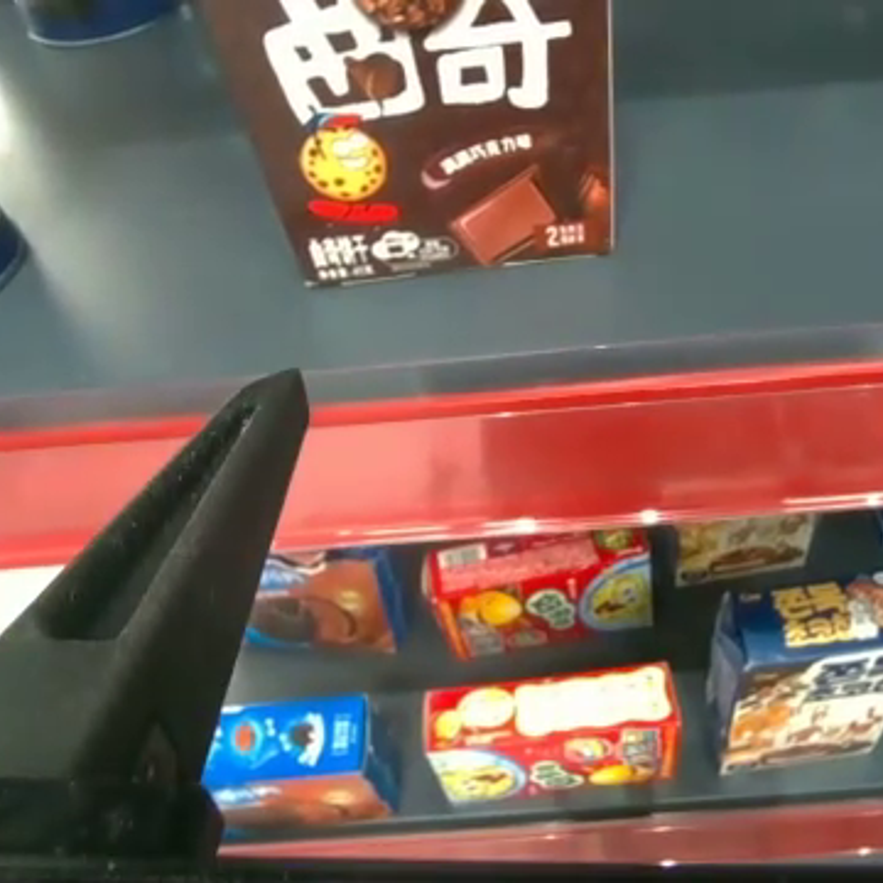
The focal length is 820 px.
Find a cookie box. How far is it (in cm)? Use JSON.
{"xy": [535, 737], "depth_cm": 48.4}
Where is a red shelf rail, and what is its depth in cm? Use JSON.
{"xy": [759, 440], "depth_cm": 21.9}
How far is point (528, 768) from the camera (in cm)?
50.9
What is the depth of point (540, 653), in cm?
59.3
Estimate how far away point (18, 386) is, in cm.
22.4
